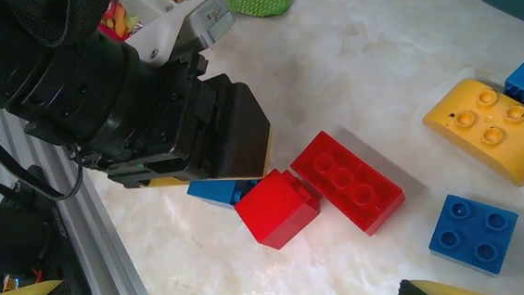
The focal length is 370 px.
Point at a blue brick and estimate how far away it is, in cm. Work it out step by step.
Location: (214, 192)
Edge pixels: (187, 193), (246, 193)
Size in pixels = 246 − 187 = 59 px
True size ≈ 4.3 cm
Depth = focal length × true size ÷ size in pixels = 370 × 4.3 ÷ 59 = 27.0 cm
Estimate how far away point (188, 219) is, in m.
0.30
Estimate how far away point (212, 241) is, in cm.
27.8
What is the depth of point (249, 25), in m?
0.34
